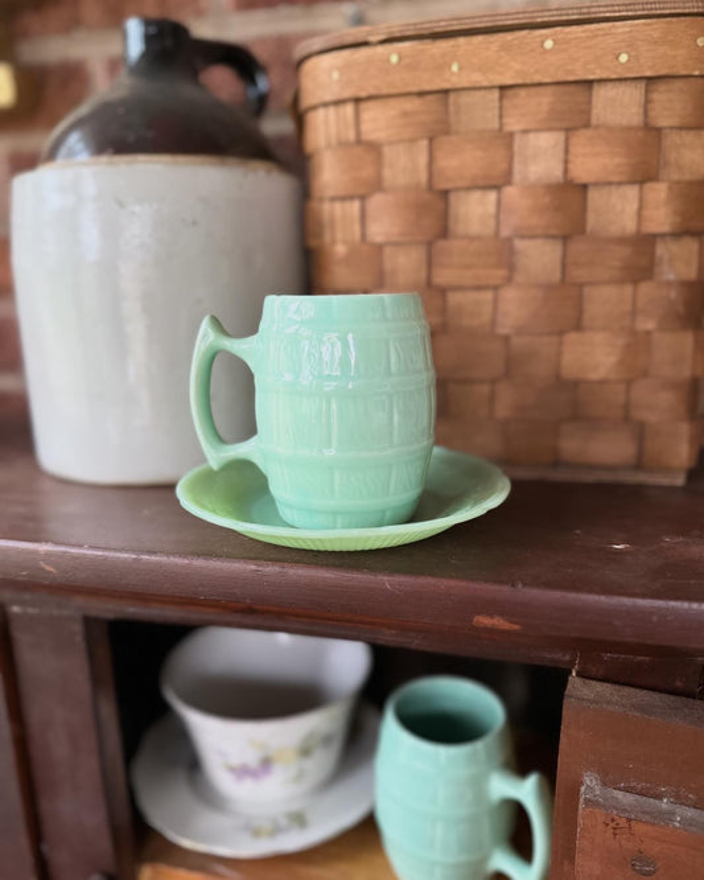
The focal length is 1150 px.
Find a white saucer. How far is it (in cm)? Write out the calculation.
Pixel: (234, 827)
Edge pixels: (136, 798), (371, 798)
Size in the image = 371 - 136 = 235 px
Actual size: about 13.5 cm
Distance = focal length * actual size / size in the image = 1150 * 13.5 / 235 = 66.1 cm
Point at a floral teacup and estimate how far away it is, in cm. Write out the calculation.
Pixel: (264, 708)
Edge pixels: (164, 695), (349, 716)
Size in the image = sqrt((349 - 164)^2 + (716 - 695)^2) = 186 px
Actual size: about 11.6 cm
Distance = focal length * actual size / size in the image = 1150 * 11.6 / 186 = 71.7 cm
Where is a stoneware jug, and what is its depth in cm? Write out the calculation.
Pixel: (147, 260)
Edge pixels: (99, 478), (186, 31)
Size in the image = sqrt((186 - 99)^2 + (478 - 31)^2) = 455 px
Actual size: about 23.9 cm
Distance = focal length * actual size / size in the image = 1150 * 23.9 / 455 = 60.4 cm
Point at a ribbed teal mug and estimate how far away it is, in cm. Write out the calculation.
Pixel: (330, 404)
Edge pixels: (278, 296), (388, 523)
Size in the image = sqrt((388 - 278)^2 + (523 - 296)^2) = 252 px
Actual size: about 11.1 cm
Distance = focal length * actual size / size in the image = 1150 * 11.1 / 252 = 50.7 cm
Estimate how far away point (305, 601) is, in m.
0.500
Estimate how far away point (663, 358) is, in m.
0.589
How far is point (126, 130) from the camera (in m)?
0.595
